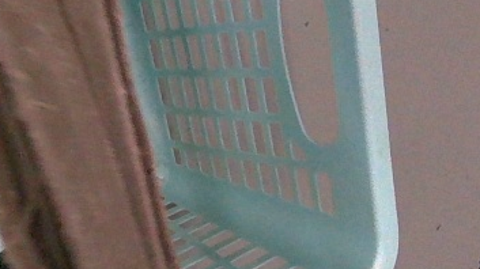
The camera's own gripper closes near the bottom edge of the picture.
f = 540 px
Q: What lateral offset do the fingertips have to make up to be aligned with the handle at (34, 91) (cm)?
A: left by 2.8 centimeters
